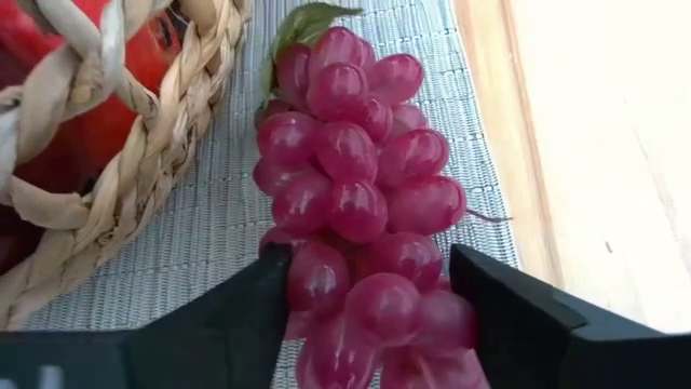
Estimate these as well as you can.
Q: So how far away from us is the leaf at [313, 21] in this picture?
(A) 12.8 cm
(B) 6.4 cm
(C) 3.2 cm
A: A
Q: What's the depth to the spot at [485, 178]?
(A) 13.9 cm
(B) 42.4 cm
(C) 24.3 cm
A: A
Q: Checking: how far is the spot at [288, 200] from my camera right now?
(A) 9.3 cm
(B) 28.2 cm
(C) 16.2 cm
A: A
Q: Is the separation between the spot at [661, 102] and the camera under 31 cm?
(A) Yes
(B) No
A: A
Q: Tell me which of the spot at [245, 144] and the spot at [254, 277] sits nearer to the lens.
(A) the spot at [254, 277]
(B) the spot at [245, 144]
A: A
Q: Say whether the spot at [180, 187] is located less than 30 cm from the camera that shot this.
(A) Yes
(B) No
A: A
Q: From the camera's point of view, is the spot at [238, 310] more than 2.8 cm away?
(A) Yes
(B) No
A: A
